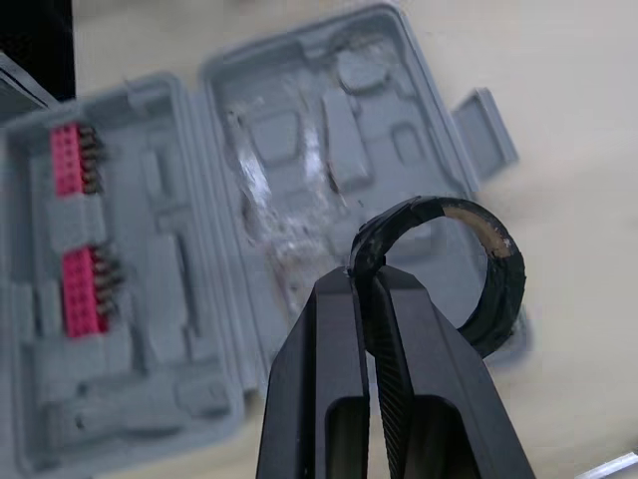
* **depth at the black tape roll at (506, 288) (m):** 0.084
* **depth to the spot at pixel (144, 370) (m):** 0.190
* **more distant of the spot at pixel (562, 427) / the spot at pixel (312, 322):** spot at pixel (562, 427)
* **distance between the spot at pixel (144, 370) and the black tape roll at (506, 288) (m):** 0.173
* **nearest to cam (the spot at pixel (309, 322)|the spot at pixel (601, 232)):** spot at pixel (309, 322)
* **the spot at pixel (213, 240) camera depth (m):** 0.194
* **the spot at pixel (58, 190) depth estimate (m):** 0.214
